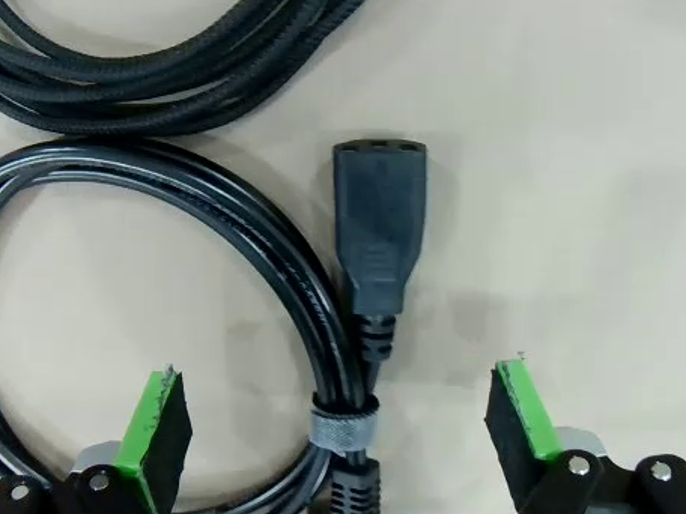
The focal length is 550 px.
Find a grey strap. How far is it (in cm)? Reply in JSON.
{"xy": [345, 429], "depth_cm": 14.1}
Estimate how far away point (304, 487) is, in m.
0.16
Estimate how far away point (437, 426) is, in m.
0.16
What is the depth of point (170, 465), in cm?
11.6
